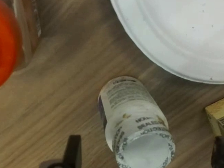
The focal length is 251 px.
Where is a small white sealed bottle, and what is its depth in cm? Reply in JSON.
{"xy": [135, 112], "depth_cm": 16.7}
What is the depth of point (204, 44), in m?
0.212
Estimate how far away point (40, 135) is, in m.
0.244
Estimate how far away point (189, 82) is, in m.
0.235
